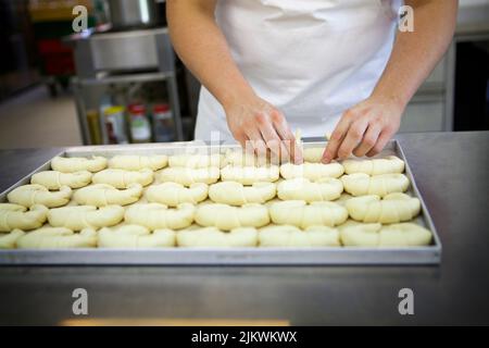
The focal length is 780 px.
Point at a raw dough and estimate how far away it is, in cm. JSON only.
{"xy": [386, 235], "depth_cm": 110.0}
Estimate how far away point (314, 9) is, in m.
1.524
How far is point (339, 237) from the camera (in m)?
1.125
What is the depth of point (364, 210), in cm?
117.4
